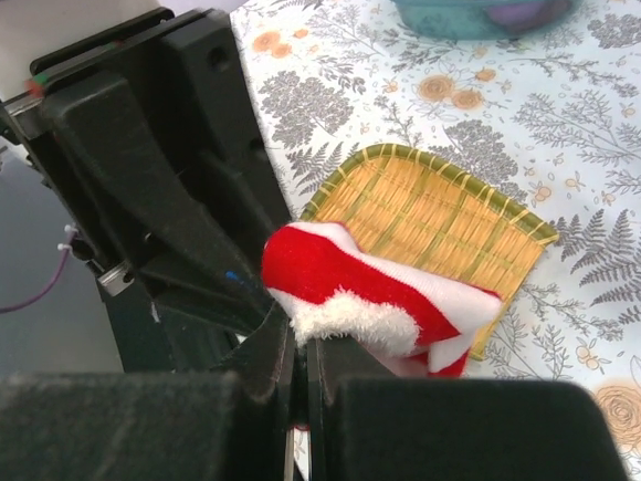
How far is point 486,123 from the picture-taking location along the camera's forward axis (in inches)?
18.24

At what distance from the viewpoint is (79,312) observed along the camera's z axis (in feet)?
1.672

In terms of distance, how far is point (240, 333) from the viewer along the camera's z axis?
175mm

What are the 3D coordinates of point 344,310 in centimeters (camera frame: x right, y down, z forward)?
(0.5, 1.6, 10.0)

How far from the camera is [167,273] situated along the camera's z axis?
16.6 centimetres

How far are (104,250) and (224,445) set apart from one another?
0.159 meters

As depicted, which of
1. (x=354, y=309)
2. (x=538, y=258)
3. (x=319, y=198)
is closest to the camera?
(x=354, y=309)

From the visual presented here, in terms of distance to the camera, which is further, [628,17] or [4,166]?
[4,166]

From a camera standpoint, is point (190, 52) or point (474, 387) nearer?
point (474, 387)

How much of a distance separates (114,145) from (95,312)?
448 millimetres

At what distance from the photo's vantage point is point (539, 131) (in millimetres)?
441

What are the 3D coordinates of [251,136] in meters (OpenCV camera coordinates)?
(-0.024, -0.037, 0.153)

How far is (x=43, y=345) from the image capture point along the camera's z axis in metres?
0.503

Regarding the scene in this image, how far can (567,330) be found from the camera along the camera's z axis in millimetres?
352

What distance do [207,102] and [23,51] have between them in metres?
0.053

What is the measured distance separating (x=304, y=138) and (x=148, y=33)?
0.402 m

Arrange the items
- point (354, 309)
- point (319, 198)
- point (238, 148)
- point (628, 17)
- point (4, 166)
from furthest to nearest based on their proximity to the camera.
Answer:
point (4, 166) → point (628, 17) → point (319, 198) → point (238, 148) → point (354, 309)

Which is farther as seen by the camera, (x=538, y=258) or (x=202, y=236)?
(x=538, y=258)

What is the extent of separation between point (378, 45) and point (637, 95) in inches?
11.52

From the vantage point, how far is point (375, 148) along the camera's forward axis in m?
0.445

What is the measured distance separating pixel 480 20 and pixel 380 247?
0.276 meters

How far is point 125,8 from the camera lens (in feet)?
0.445

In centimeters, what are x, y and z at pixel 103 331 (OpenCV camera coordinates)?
(-24.9, 10.4, 48.6)
